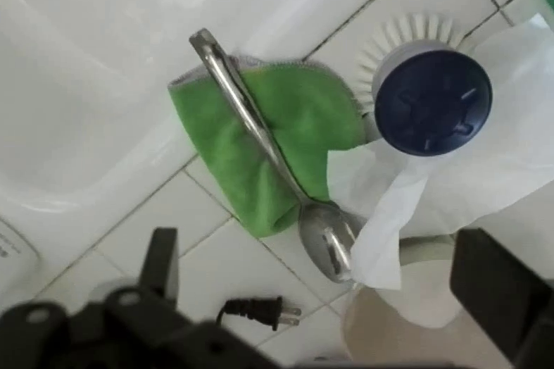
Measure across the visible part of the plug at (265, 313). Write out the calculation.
True size ≈ 6.8 cm
Opposite edges: (219, 313), (300, 313)
Size in pixels = 300 - 219 = 81 px
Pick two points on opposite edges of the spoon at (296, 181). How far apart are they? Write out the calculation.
True size ≈ 18.8 cm
Opposite edges: (213, 36), (351, 277)
Size in pixels = √((351 - 213)² + (277 - 36)²) = 278 px
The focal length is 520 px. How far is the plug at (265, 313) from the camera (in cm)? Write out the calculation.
Depth = focal length × true size / size in pixels = 520 × 6.8 / 81 = 43.7 cm
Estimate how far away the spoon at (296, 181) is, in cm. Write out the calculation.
Depth = focal length × true size / size in pixels = 520 × 18.8 / 278 = 35.2 cm
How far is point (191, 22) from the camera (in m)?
0.512
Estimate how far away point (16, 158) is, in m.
0.445
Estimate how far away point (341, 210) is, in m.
0.365
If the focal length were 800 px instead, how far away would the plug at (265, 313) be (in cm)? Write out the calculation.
Depth = focal length × true size / size in pixels = 800 × 6.8 / 81 = 67.2 cm
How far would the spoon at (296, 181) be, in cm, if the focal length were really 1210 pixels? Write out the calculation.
Depth = focal length × true size / size in pixels = 1210 × 18.8 / 278 = 81.8 cm
